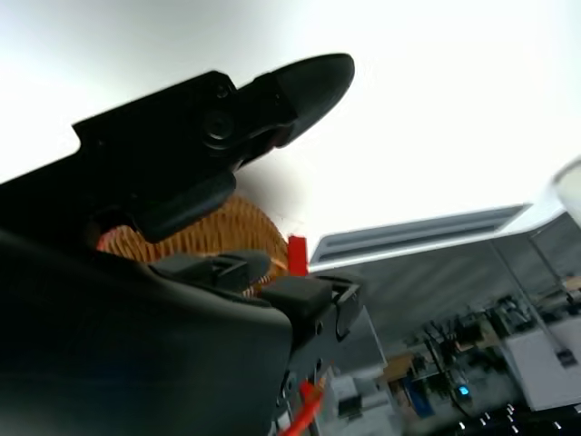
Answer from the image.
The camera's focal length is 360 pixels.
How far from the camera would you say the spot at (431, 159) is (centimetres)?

Its depth is about 38.4 cm.

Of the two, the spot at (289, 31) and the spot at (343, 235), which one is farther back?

The spot at (343, 235), by depth.

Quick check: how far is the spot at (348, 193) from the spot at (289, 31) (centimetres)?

21.0 cm or so.

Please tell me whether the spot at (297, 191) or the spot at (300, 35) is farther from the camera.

That's the spot at (297, 191).

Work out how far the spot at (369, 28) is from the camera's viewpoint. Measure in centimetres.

Close to 22.9 cm.

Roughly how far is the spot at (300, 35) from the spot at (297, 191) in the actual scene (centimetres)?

Around 16.9 cm.

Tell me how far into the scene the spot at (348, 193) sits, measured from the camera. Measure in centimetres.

The spot at (348, 193) sits about 39.7 cm away.

